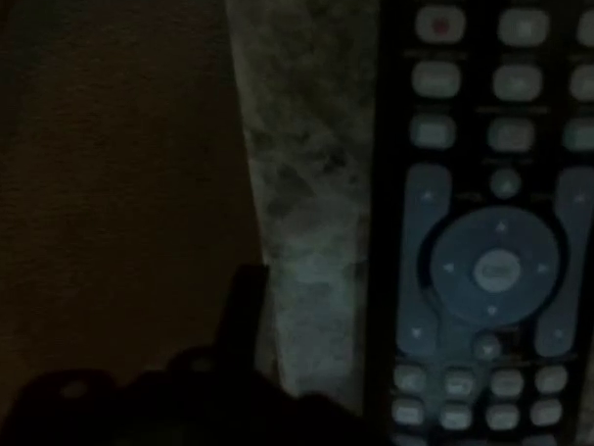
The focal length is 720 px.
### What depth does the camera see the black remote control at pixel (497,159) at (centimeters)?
13.1 cm

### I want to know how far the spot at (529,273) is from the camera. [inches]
5.5 in

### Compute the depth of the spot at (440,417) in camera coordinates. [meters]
0.152 m

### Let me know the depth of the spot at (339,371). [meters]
0.184 m

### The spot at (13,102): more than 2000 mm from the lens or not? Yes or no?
no

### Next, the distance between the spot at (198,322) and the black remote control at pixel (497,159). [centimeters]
71.8 cm

